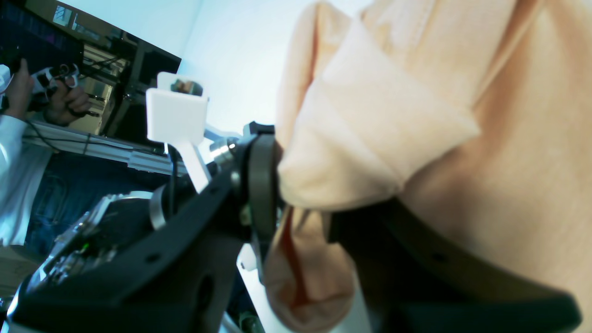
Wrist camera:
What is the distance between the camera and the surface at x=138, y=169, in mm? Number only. 842
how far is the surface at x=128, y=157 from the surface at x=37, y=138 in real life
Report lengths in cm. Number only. 22.2
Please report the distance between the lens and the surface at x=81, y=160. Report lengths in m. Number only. 0.756
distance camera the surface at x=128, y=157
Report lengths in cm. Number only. 82.8
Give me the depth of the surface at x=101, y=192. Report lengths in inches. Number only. 29.9
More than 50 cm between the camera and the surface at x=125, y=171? Yes
